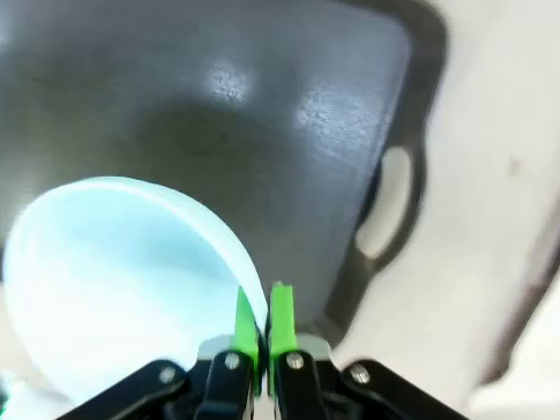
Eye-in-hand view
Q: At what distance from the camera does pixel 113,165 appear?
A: 290 millimeters
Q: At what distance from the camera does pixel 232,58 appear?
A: 264 millimeters
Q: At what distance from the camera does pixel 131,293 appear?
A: 164 millimeters
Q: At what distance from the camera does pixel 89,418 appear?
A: 81 millimeters
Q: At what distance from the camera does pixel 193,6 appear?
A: 249 millimeters
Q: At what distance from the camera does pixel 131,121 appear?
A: 278 millimeters
